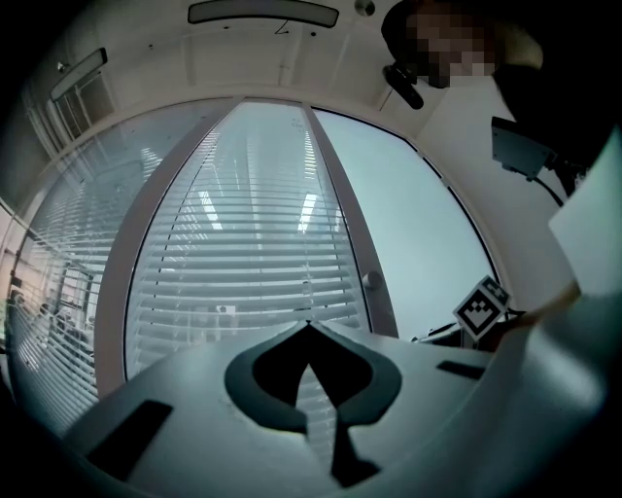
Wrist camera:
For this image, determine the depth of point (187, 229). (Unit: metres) Depth: 0.217 metres.
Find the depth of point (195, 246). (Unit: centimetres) Estimated at 21.0 centimetres.
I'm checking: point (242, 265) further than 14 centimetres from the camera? yes
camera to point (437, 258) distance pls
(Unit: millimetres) About 377 millimetres.
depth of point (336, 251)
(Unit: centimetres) 26.6 centimetres.
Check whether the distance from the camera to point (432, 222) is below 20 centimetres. no
